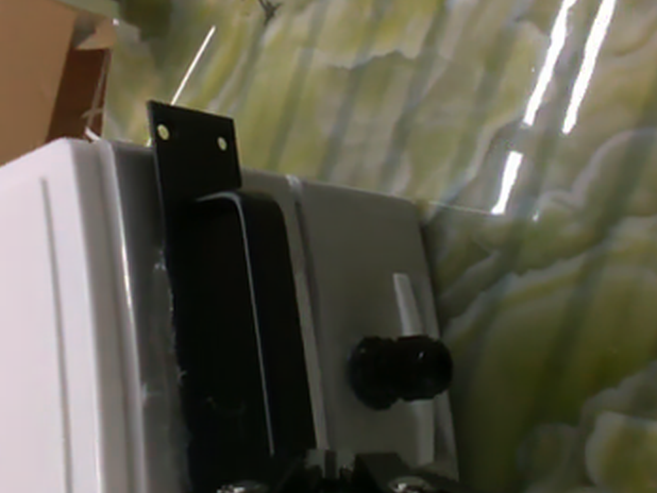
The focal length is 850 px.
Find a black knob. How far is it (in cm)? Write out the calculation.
Pixel: (403, 369)
Edges: (350, 375), (451, 370)
Apparent size = sqrt((451 - 350)^2 + (375 - 370)^2) = 101 px
Physical size: about 4.0 cm
Depth = focal length * physical size / apparent size = 850 * 4.0 / 101 = 33.7 cm
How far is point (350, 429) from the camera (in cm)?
33.2
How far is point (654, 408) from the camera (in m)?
0.349
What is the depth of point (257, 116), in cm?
49.8
